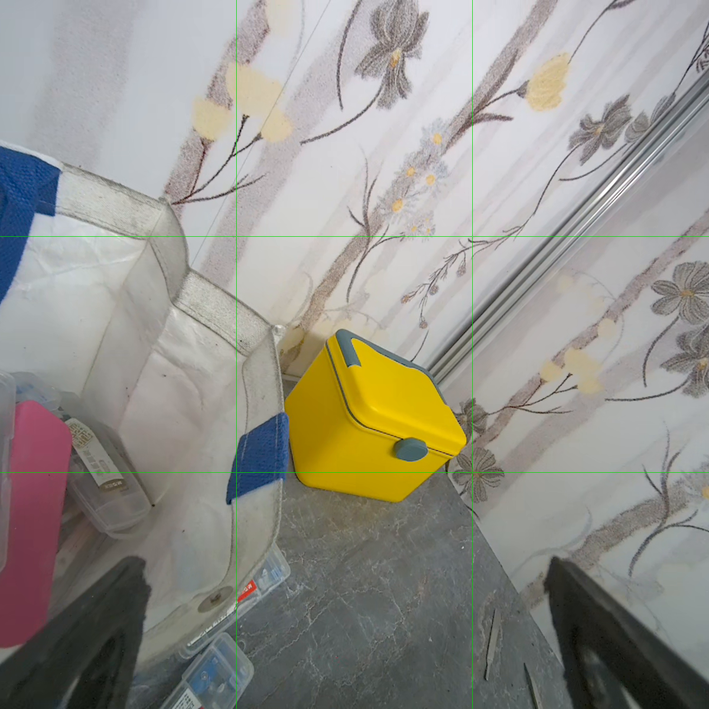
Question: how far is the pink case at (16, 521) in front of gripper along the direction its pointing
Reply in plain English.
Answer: Roughly 103 millimetres ahead of the tips.

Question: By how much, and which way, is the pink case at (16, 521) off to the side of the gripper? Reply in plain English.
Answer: From here, 194 millimetres to the left.

